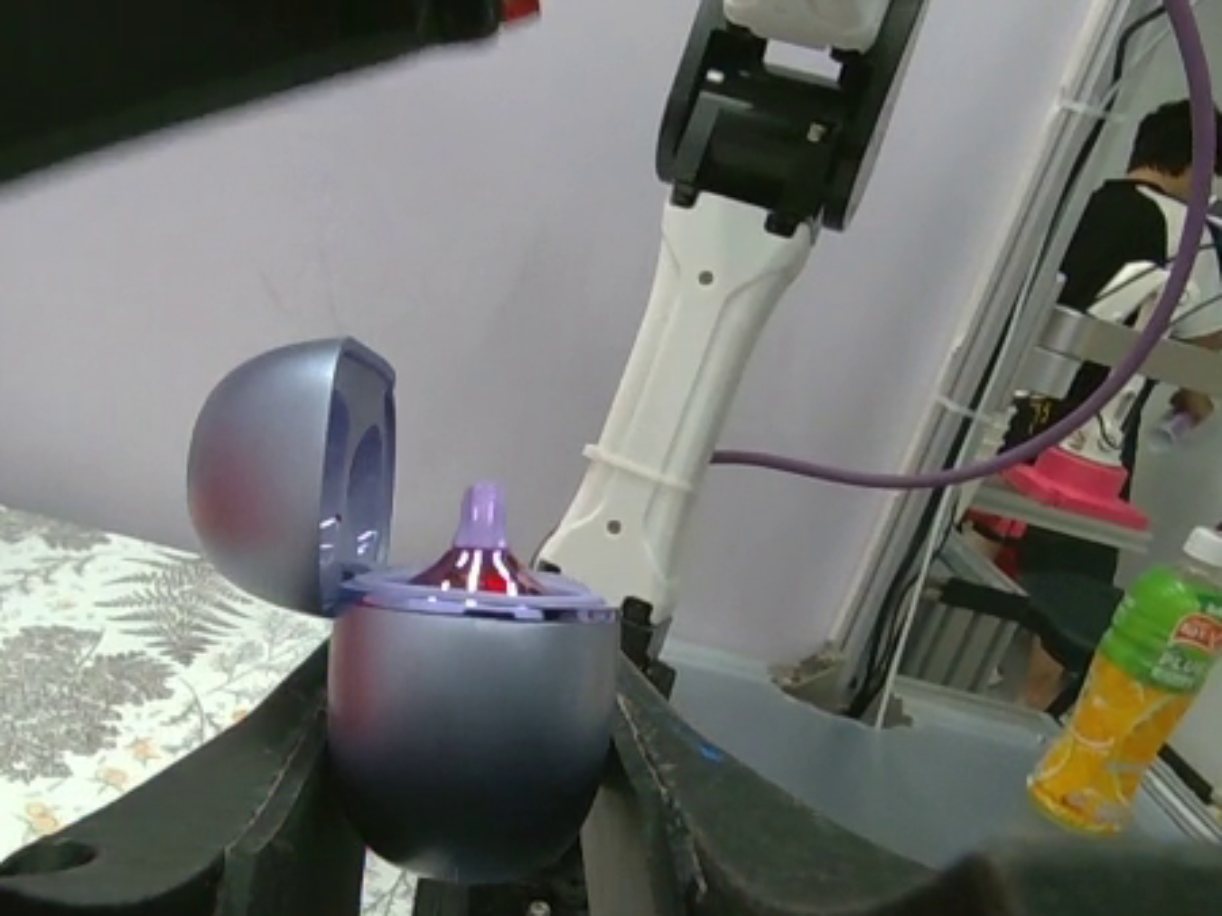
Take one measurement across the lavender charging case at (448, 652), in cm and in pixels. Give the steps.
Real size ≈ 5.2 cm
Edge pixels: (281, 347), (560, 856)
Size in the image = √((560 − 281)² + (856 − 347)²) = 580 px
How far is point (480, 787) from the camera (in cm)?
8.8
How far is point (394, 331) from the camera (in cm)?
77.1
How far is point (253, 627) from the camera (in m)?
0.70
